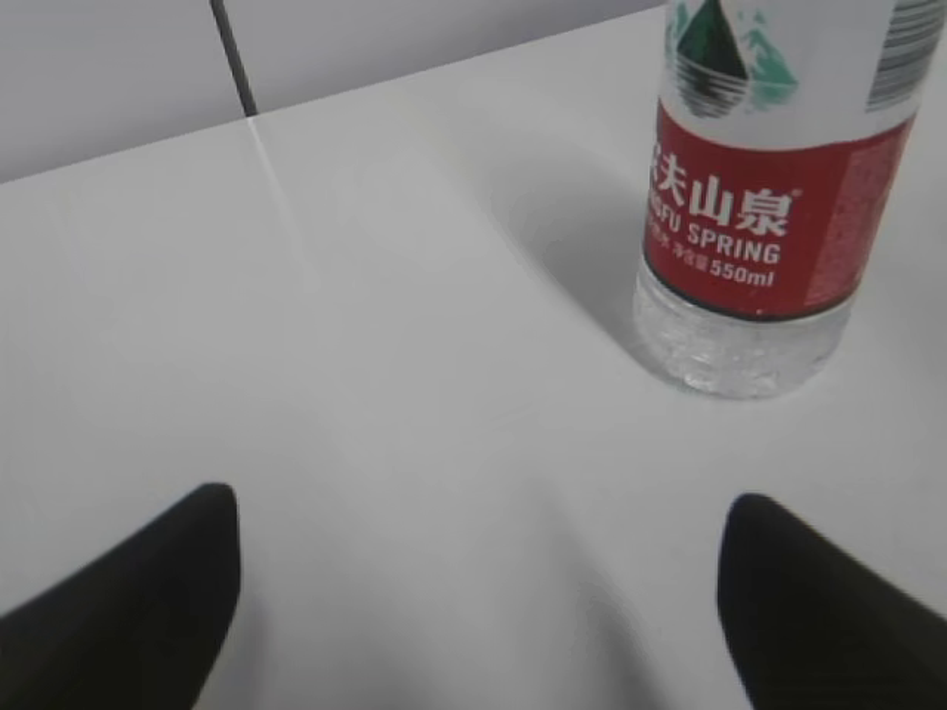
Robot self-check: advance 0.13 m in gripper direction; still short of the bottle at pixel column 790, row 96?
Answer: nope
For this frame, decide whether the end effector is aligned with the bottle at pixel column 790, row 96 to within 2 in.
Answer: nope
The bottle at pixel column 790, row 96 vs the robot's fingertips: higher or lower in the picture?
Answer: higher
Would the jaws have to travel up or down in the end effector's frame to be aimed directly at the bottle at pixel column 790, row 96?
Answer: up
